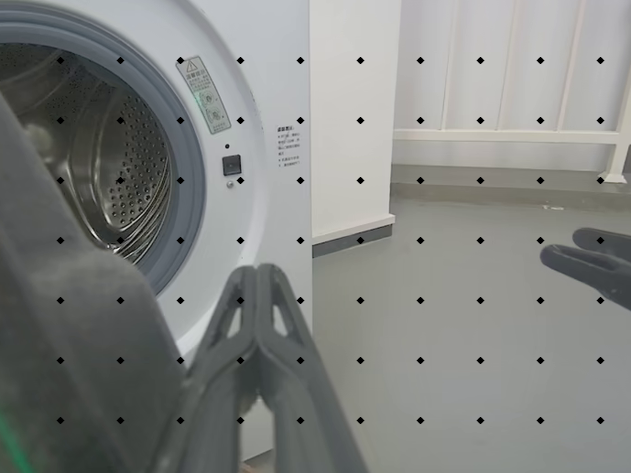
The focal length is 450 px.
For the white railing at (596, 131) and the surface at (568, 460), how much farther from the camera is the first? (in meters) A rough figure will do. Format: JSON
{"estimate_m": 0.8}
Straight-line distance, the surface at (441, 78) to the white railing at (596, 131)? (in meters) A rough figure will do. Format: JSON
{"estimate_m": 0.5}
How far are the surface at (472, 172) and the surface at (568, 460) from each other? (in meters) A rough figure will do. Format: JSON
{"estimate_m": 1.2}
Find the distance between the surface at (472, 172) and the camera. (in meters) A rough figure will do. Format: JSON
{"estimate_m": 1.7}
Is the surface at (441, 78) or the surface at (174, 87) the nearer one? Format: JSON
{"estimate": "surface at (174, 87)"}
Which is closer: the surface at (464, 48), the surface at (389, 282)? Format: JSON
{"estimate": "surface at (389, 282)"}
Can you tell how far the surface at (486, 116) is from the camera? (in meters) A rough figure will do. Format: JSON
{"estimate_m": 1.6}
